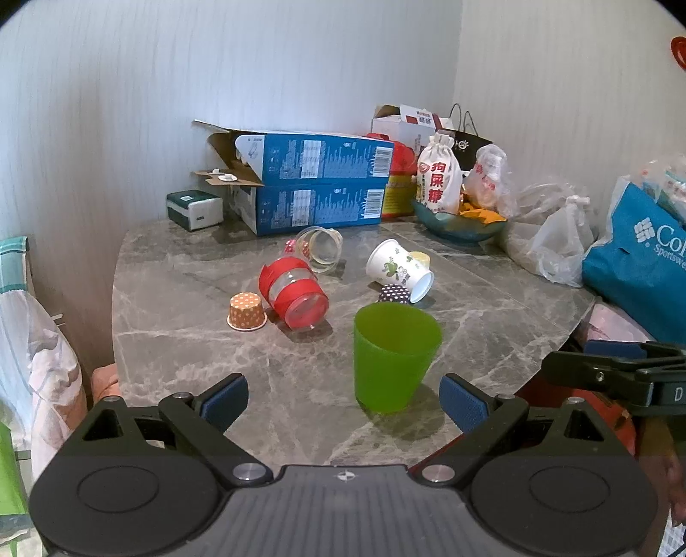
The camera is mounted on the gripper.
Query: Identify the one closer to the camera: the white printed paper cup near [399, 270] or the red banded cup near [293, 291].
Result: The red banded cup
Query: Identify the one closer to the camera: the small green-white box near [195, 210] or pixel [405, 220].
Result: The small green-white box near [195, 210]
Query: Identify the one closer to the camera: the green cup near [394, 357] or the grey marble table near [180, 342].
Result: The green cup
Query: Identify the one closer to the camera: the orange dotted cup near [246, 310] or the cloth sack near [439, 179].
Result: The orange dotted cup
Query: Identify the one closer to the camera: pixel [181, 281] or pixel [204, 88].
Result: Pixel [181, 281]
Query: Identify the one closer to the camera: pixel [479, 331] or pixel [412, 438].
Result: Pixel [412, 438]
